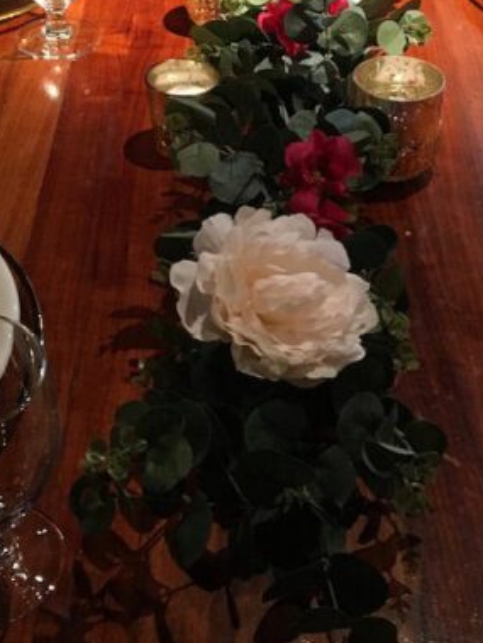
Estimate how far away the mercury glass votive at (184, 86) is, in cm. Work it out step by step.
Edges: (212, 68), (157, 146)
Physical size ≈ 7.9 cm
Size in pixels = √((212 − 157)² + (146 − 68)²) = 95 px
Focal length ≈ 1020 px
Depth = focal length × physical size / size in pixels = 1020 × 7.9 / 95 = 84.8 cm
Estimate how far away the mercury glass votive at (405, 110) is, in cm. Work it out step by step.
Edges: (398, 54), (398, 183)
Physical size ≈ 10.5 cm
Size in pixels = 183 − 54 = 129 px
Depth = focal length × physical size / size in pixels = 1020 × 10.5 / 129 = 83.0 cm
